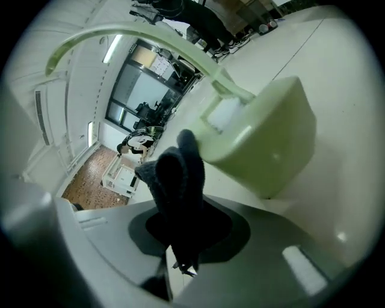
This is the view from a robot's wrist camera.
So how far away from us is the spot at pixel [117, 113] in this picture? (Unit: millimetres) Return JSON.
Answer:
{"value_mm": 3029}
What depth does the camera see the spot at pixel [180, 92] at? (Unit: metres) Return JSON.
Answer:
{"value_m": 2.822}
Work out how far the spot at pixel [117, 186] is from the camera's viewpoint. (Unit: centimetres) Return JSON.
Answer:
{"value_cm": 270.2}
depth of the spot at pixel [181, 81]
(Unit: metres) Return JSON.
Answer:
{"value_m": 2.588}
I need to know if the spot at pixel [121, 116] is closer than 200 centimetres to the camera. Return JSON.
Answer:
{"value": false}
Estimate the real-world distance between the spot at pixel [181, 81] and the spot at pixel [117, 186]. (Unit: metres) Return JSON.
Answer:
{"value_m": 4.435}
